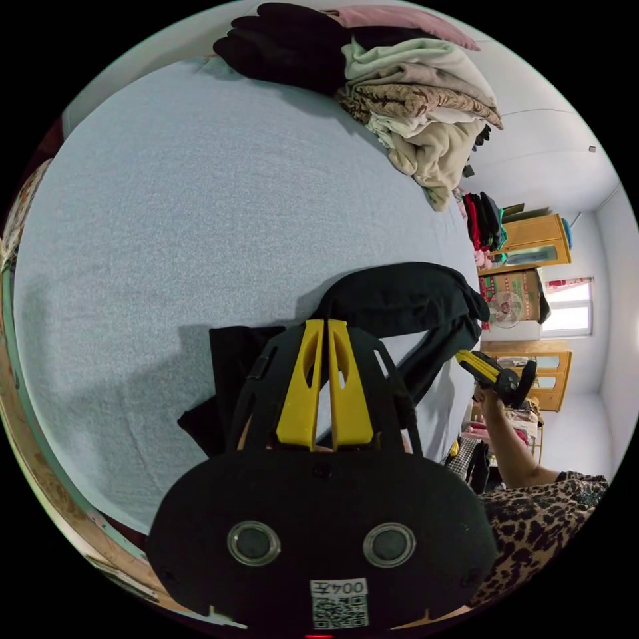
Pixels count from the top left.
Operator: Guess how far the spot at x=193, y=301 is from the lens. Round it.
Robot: about 0.16 meters
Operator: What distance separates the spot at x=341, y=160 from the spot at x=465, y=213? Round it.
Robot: about 1.89 meters
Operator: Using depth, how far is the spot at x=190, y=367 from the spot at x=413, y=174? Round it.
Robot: about 0.76 meters
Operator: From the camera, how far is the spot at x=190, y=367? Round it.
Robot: about 0.16 meters
